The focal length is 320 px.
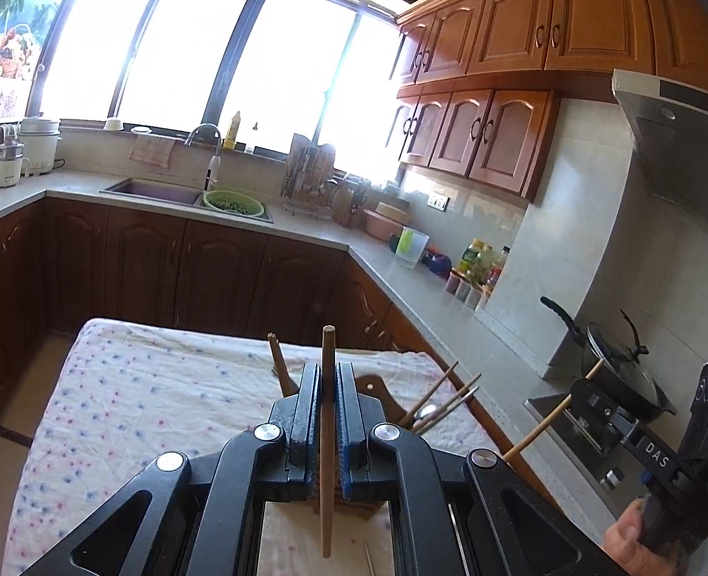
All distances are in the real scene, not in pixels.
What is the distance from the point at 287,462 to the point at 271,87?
6.616ft

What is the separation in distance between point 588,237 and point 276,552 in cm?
98.8

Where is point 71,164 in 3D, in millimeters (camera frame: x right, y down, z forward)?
(-1560, -712, 1142)

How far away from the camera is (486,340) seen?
35.79 inches

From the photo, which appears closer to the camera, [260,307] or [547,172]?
[547,172]

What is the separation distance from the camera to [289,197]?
156.2 centimetres

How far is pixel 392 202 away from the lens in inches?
77.24

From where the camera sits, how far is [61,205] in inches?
33.38

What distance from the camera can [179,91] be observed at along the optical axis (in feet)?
4.58

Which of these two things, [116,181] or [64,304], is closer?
[64,304]

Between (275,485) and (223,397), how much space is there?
43.5cm

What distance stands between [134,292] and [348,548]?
1308 millimetres

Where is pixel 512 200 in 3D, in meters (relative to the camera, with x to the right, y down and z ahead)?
(0.642, -0.346, 1.124)

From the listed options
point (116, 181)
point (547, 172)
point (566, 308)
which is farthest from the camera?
point (116, 181)

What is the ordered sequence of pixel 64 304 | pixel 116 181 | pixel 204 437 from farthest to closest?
pixel 116 181, pixel 64 304, pixel 204 437

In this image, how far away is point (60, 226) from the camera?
0.88m

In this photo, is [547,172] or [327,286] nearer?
[547,172]

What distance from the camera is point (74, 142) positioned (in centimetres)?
111.4

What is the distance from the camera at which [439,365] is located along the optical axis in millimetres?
772

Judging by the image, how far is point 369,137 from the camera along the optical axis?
191.2 centimetres

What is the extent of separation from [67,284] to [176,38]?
5.022 feet

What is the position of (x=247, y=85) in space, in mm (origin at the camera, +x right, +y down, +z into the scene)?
(-601, -1211, 1526)

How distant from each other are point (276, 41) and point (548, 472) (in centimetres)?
224.7
